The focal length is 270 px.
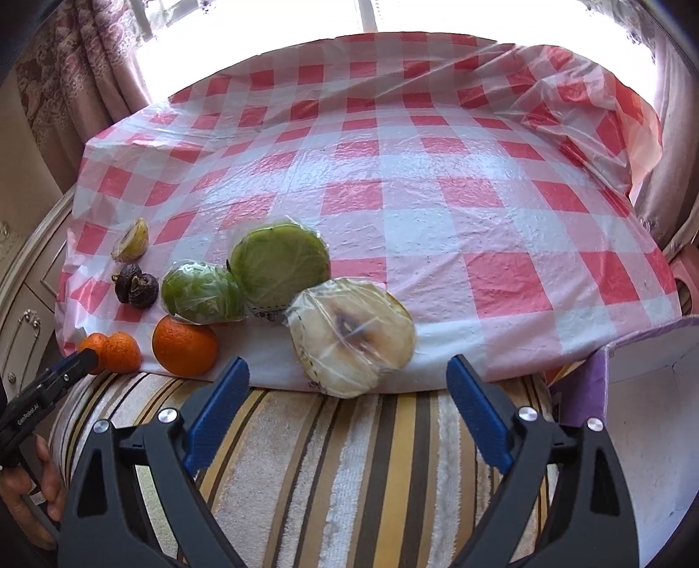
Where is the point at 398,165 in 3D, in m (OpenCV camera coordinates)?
(0.056, -0.135, 0.275)

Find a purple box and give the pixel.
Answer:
(586, 385)

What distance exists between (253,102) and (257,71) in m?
0.09

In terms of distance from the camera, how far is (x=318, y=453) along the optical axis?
11.1 cm

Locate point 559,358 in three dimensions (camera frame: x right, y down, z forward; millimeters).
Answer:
(131, 44, 125)

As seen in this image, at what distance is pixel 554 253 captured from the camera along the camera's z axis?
6.70 inches

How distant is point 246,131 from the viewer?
456 millimetres

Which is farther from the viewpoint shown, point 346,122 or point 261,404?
point 346,122

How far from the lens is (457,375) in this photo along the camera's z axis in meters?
0.10

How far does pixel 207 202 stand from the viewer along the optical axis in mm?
306

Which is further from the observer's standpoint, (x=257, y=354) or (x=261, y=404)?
(x=257, y=354)

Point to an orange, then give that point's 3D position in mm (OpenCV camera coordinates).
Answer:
(185, 344), at (-95, 33, 134)

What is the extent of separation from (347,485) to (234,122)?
24.38 inches

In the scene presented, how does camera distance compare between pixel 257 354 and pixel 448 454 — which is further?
pixel 257 354

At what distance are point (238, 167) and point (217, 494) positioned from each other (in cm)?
40.0

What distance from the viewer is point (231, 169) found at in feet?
1.18

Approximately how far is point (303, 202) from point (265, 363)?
166 mm

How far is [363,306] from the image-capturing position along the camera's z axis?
12.9cm

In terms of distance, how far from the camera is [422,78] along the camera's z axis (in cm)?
40.5
